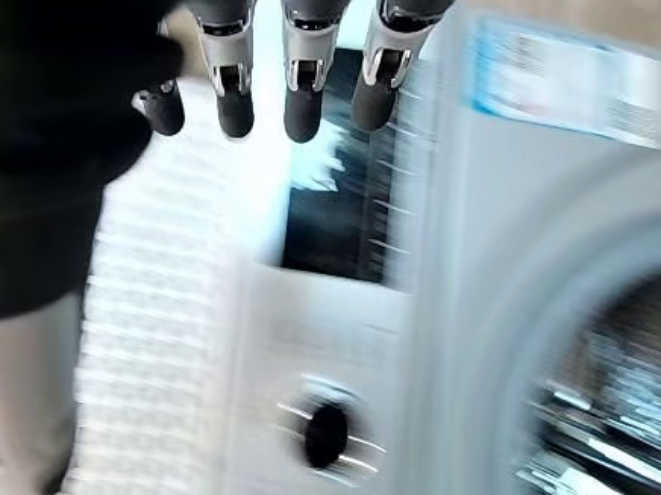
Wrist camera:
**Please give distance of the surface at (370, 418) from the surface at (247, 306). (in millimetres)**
approx 112 millimetres

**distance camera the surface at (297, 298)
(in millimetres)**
I'd estimate 324 millimetres.

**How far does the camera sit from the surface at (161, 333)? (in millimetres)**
I'd say 321 millimetres.

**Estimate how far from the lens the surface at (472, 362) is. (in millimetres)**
352 millimetres, roughly.

